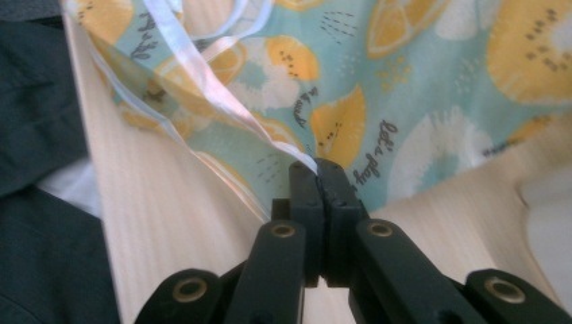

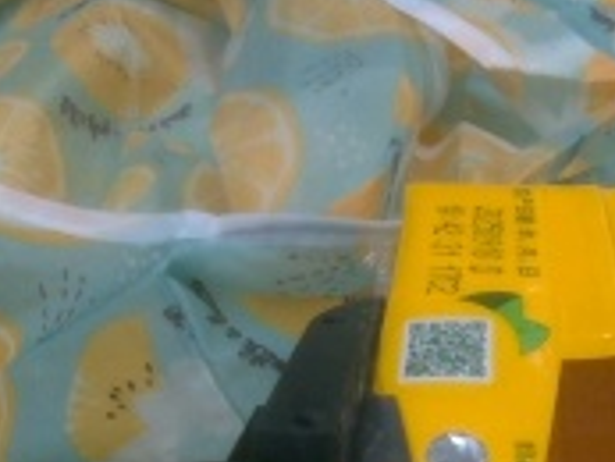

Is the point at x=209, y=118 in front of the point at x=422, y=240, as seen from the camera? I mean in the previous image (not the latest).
Yes
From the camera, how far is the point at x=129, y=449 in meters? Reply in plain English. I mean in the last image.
From the look of it, the point at x=129, y=449 is 0.163 m from the camera.
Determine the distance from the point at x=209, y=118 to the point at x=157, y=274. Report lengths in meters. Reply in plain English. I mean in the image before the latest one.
A string stretched from the point at x=209, y=118 to the point at x=157, y=274 would measure 0.066 m.
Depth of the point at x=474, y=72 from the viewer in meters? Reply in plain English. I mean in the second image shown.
From the lens, the point at x=474, y=72 is about 0.205 m away.
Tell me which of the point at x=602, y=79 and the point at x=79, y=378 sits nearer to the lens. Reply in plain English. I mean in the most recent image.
Between the point at x=602, y=79 and the point at x=79, y=378, the lens is nearest to the point at x=79, y=378.
